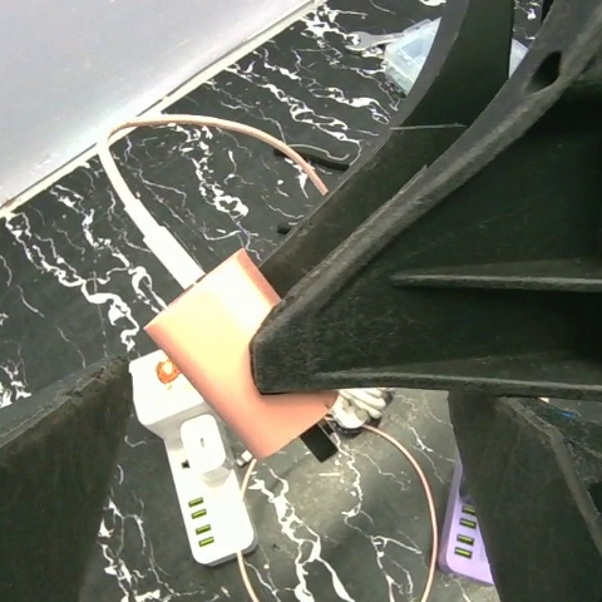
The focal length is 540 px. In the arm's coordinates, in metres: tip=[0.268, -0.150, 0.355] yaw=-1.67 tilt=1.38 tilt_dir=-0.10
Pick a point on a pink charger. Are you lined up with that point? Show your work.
Pink charger: at (202, 331)
Where the gripper would land if lowered vertically: (288, 370)
Offset right in the picture ≈ -0.018 m
Offset up in the picture ≈ -0.005 m, ignoring height (the point only appears above the landing spot because of the viewpoint)
Picture right, in the arm's axes = (cos(yaw), sin(yaw)) = (cos(-1.67), sin(-1.67)) = (-0.099, -0.995)
Picture up, in the arm's axes = (-sin(yaw), cos(yaw)) = (0.995, -0.099)
Move = offset right × picture right + offset up × picture up = -0.018 × (-0.099, -0.995) + (-0.005) × (0.995, -0.099) = (-0.003, 0.018) m
Goal = tip + move = (0.268, -0.150) + (-0.003, 0.018) = (0.265, -0.132) m
Distance to move = √((-0.003)² + 0.018²) = 0.018 m
Lined up (within 0.02 m)? 0.018 < 0.02, so yes
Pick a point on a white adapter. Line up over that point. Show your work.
White adapter: at (172, 410)
Where the gripper would land if lowered vertically: (288, 370)
Offset right in the picture ≈ -0.100 m
Offset up in the picture ≈ 0.071 m, ignoring height (the point only appears below the landing spot because of the viewpoint)
Picture right, in the arm's axes = (cos(yaw), sin(yaw)) = (cos(-1.67), sin(-1.67)) = (-0.099, -0.995)
Picture up, in the arm's axes = (-sin(yaw), cos(yaw)) = (0.995, -0.099)
Move = offset right × picture right + offset up × picture up = -0.100 × (-0.099, -0.995) + 0.071 × (0.995, -0.099) = (0.081, 0.092) m
Goal = tip + move = (0.268, -0.150) + (0.081, 0.092) = (0.349, -0.058) m
Distance to move = √(0.081² + 0.092²) = 0.123 m
Lined up already (within 0.02 m)? 0.123 ≥ 0.02, so no
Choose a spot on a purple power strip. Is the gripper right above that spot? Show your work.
Purple power strip: at (464, 561)
Where the gripper would land if lowered vertically: (288, 370)
Offset right in the picture ≈ 0.118 m
Offset up in the picture ≈ -0.030 m
Picture right, in the arm's axes = (cos(yaw), sin(yaw)) = (cos(-1.67), sin(-1.67)) = (-0.099, -0.995)
Picture up, in the arm's axes = (-sin(yaw), cos(yaw)) = (0.995, -0.099)
Move = offset right × picture right + offset up × picture up = 0.118 × (-0.099, -0.995) + (-0.030) × (0.995, -0.099) = (-0.042, -0.114) m
Goal = tip + move = (0.268, -0.150) + (-0.042, -0.114) = (0.226, -0.264) m
Distance to move = √((-0.042)² + (-0.114)²) = 0.121 m
Lined up (within 0.02 m)? 0.121 ≥ 0.02, so no
